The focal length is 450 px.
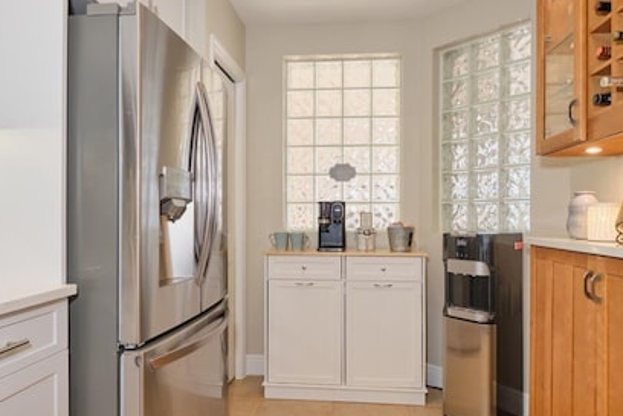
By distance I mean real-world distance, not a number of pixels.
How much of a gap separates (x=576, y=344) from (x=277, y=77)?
266 centimetres

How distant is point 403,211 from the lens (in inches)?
133

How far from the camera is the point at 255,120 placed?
348 cm

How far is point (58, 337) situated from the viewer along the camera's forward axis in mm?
1350

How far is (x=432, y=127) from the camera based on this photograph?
3.25 meters

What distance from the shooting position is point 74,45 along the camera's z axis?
4.75ft

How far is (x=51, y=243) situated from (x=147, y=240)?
282mm

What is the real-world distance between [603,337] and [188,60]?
171 centimetres

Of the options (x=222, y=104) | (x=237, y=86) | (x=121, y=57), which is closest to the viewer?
(x=121, y=57)

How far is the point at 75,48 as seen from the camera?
4.75ft

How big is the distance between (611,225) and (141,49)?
1793mm

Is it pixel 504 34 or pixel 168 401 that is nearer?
pixel 168 401

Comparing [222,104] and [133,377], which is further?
[222,104]

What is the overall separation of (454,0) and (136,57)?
240 cm

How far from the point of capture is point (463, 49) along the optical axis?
3.13 metres

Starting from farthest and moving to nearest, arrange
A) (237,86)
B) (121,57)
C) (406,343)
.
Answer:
(237,86) > (406,343) > (121,57)

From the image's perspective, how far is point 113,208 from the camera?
1426 millimetres

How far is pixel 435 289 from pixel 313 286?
92 cm

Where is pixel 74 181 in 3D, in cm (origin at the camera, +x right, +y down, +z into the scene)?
(-75, -9, 145)

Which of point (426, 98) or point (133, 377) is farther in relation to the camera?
point (426, 98)

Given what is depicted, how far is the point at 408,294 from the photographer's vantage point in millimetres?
2854

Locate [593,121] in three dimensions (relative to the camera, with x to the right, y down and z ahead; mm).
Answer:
(1051, -323, 1667)

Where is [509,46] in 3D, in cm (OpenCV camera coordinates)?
(126, -103, 284)
